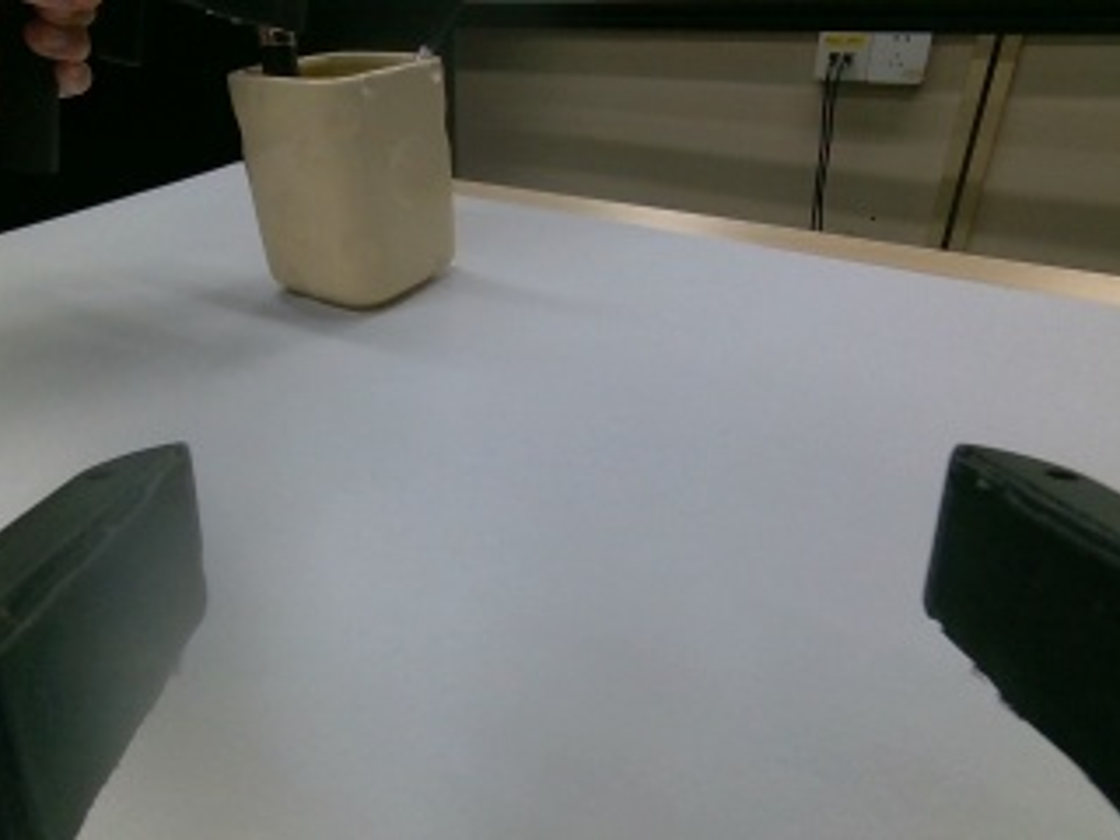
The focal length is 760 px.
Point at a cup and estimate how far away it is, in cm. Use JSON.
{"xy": [341, 124], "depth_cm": 32.9}
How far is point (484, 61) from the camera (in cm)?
164.4
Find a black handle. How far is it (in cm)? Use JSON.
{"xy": [26, 85], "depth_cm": 31.7}
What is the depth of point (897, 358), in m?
0.309
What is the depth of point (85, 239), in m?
0.514
